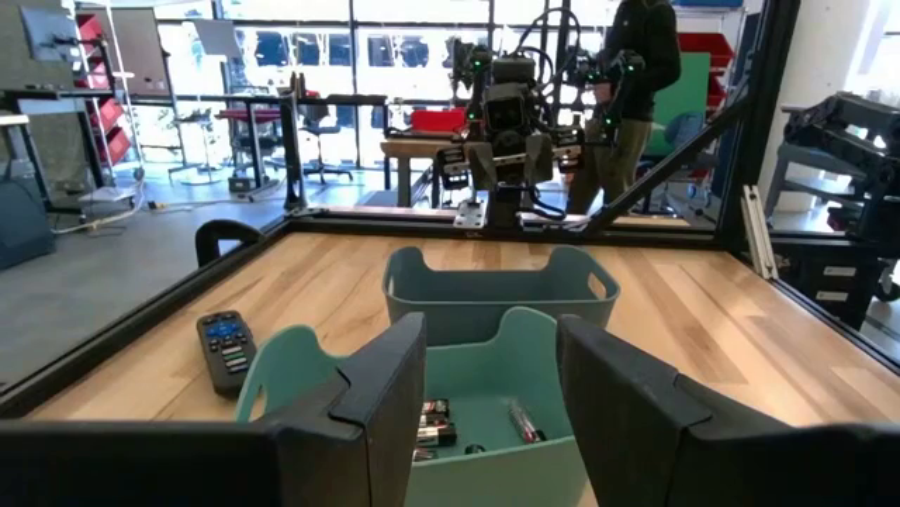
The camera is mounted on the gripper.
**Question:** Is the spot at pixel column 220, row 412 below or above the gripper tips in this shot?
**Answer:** Below.

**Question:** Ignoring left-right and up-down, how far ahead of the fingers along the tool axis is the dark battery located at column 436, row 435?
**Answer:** 6.8 in.

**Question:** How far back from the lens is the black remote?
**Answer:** 16.5 in.

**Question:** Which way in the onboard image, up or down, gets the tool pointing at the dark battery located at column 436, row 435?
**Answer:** Down.

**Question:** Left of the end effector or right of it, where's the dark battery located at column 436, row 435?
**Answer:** Left.

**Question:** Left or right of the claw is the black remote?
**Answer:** Left.

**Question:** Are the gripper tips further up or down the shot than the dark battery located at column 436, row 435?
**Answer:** Up.

